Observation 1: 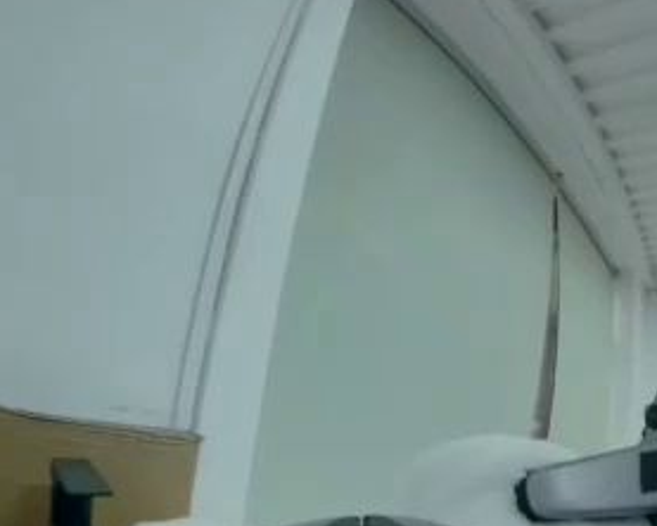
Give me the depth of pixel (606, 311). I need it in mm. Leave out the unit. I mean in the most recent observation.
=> 2570
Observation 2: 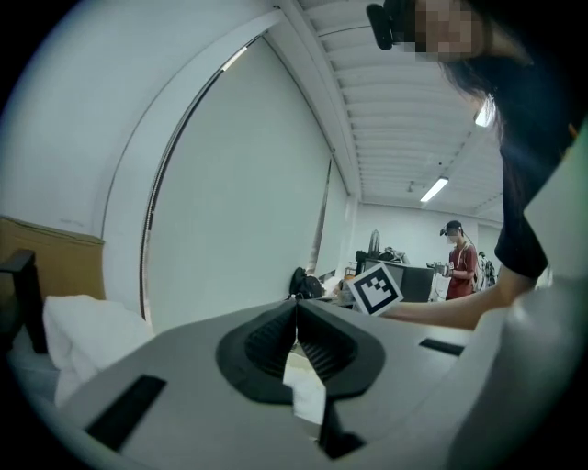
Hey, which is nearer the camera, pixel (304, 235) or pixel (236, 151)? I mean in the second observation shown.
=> pixel (236, 151)
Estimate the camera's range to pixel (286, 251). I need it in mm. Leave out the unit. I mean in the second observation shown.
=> 1197
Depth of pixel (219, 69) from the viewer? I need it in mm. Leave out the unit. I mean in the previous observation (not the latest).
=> 611
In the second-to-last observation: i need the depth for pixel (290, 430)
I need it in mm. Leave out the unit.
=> 705
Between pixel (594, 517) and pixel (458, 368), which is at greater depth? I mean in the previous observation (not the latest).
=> pixel (458, 368)
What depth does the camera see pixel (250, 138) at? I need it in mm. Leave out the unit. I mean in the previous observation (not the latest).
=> 614
